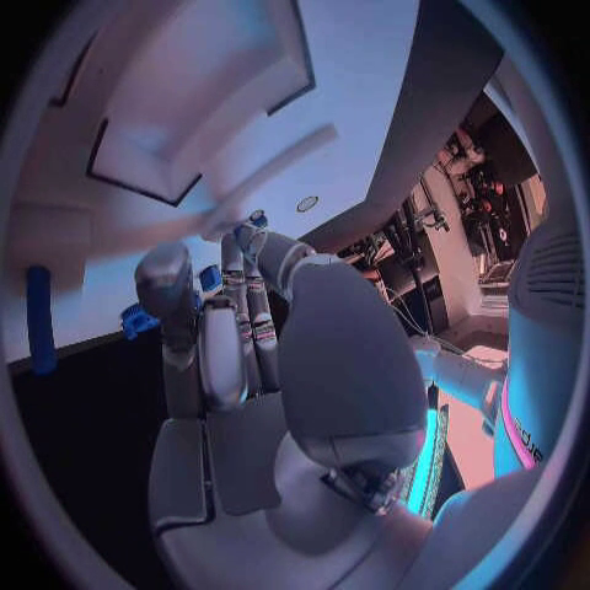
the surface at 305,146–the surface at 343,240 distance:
39.1 centimeters
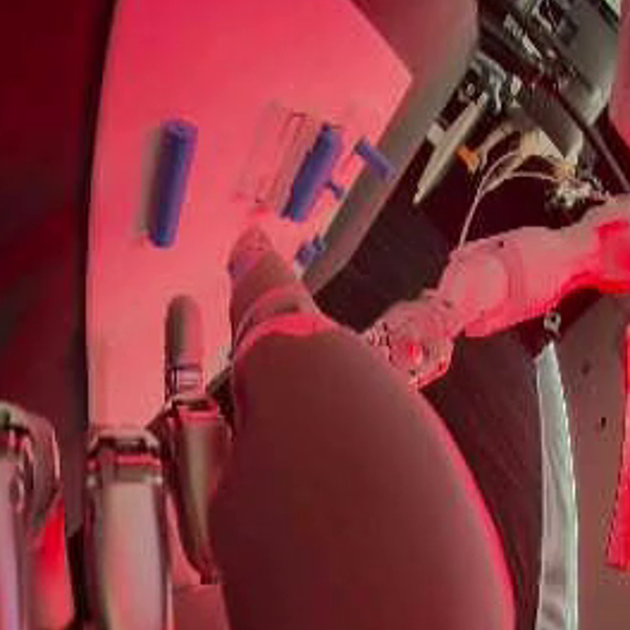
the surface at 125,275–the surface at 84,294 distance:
2.4 centimeters
